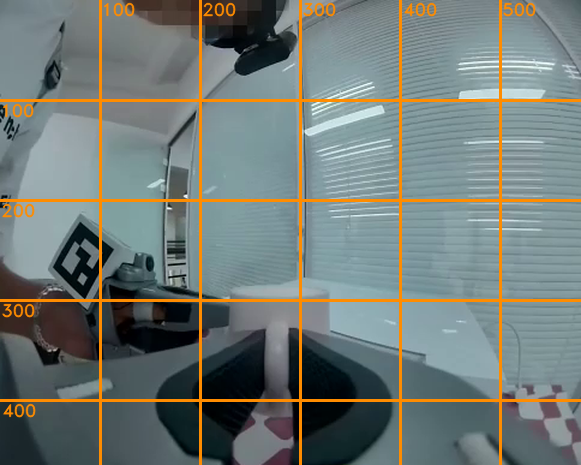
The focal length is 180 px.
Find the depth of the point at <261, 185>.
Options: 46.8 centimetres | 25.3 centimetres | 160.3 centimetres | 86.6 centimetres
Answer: 86.6 centimetres
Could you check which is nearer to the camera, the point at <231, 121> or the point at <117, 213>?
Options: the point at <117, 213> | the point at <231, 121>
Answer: the point at <231, 121>
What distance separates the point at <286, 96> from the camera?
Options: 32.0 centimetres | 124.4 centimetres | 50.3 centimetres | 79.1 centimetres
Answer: 79.1 centimetres
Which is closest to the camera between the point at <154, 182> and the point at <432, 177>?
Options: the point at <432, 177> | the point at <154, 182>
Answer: the point at <432, 177>
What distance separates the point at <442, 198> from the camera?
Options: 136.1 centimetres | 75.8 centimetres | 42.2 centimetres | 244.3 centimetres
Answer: 42.2 centimetres
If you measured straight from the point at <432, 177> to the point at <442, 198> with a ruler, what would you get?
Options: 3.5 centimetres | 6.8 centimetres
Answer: 6.8 centimetres
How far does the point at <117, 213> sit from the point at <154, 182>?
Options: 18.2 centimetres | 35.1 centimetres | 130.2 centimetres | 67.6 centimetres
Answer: 67.6 centimetres
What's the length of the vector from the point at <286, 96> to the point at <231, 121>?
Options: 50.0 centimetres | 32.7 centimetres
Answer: 50.0 centimetres
